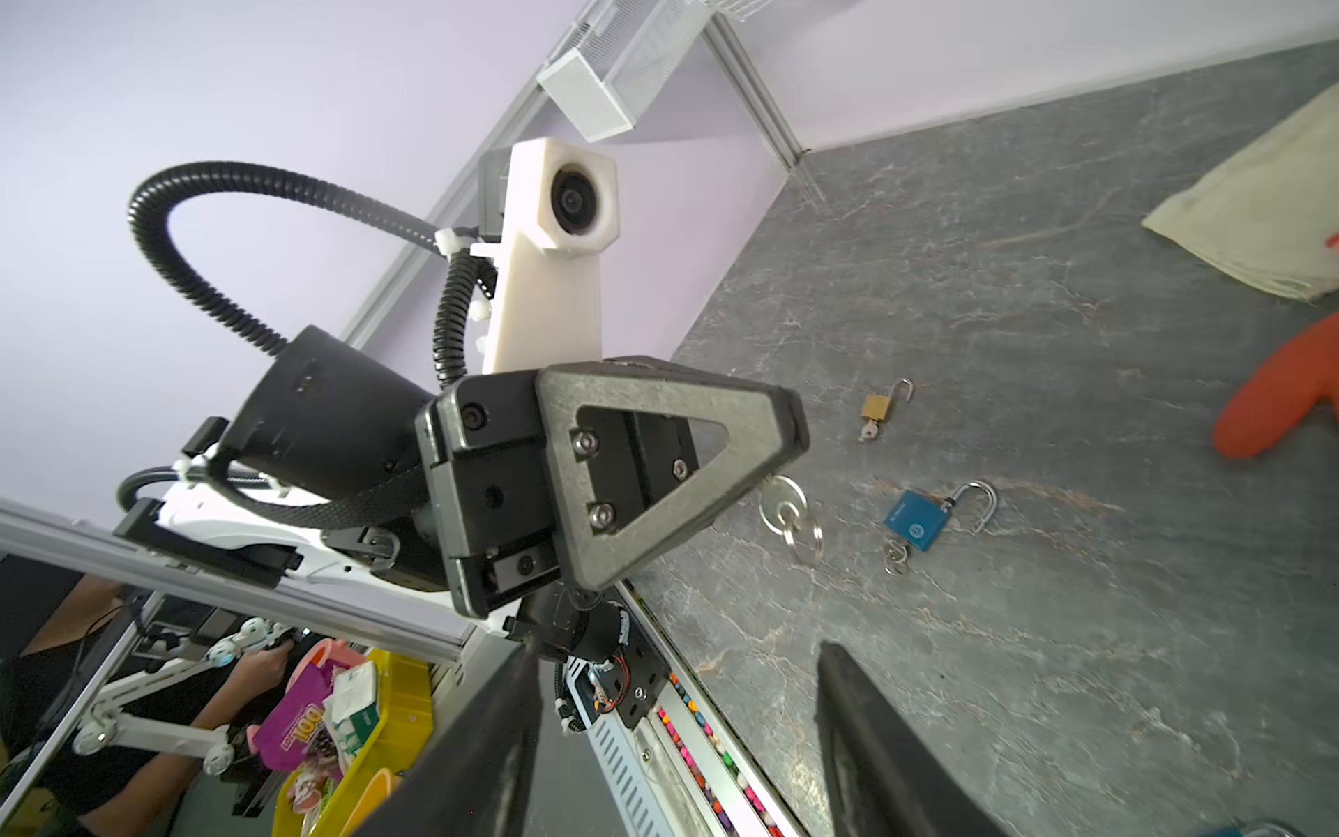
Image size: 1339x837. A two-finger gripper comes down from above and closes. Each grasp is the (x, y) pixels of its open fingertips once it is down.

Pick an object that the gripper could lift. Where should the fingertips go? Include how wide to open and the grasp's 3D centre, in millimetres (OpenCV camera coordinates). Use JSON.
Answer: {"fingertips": [[893, 498], [955, 536]], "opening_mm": 59, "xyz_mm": [207, 90, 397]}

